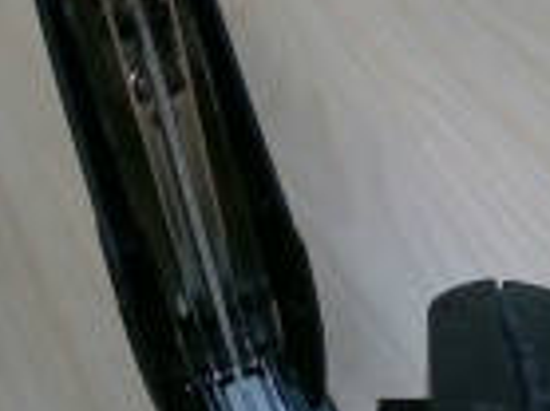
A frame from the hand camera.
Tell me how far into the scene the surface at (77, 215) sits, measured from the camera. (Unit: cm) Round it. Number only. 33
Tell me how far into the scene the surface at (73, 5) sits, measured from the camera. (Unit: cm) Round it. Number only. 18
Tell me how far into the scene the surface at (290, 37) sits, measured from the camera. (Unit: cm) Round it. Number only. 38
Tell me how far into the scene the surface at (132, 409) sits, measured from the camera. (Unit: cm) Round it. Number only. 28
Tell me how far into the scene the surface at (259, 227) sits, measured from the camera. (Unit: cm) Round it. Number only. 21
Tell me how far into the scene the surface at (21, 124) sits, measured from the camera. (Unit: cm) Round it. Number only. 35
